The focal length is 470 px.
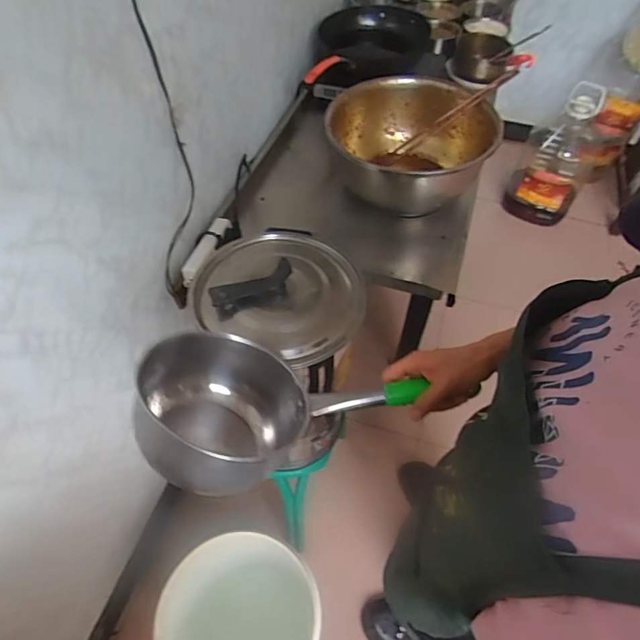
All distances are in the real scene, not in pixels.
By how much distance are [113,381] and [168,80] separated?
0.534m

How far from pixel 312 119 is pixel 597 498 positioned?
128.8 cm

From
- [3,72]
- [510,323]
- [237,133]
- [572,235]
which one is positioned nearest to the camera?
[3,72]

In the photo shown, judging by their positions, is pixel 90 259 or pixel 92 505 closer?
pixel 90 259

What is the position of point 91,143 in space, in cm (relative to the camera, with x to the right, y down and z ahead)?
(-31.5, -24.4, 64.3)

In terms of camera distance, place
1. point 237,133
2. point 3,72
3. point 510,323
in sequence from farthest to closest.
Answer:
1. point 510,323
2. point 237,133
3. point 3,72

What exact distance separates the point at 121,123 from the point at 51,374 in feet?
1.264

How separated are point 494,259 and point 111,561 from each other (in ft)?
5.312

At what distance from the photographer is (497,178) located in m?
2.033

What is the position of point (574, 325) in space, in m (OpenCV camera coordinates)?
(0.166, 0.003, 0.304)

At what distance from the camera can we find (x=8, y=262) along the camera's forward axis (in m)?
0.564

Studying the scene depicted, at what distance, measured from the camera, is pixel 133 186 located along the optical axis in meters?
0.749

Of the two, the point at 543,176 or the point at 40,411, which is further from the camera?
the point at 543,176

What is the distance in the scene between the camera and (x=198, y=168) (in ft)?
3.015

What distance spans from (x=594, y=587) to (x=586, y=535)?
22 millimetres

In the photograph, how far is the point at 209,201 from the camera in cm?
100.7

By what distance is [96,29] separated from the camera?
598 mm

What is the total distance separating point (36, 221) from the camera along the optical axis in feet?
1.923

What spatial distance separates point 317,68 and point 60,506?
1.053 m

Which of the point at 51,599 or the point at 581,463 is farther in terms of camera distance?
the point at 51,599

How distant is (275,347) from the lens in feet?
2.010

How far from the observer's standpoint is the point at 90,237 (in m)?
0.692

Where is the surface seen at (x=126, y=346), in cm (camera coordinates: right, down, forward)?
(-35.6, 4.9, 85.9)
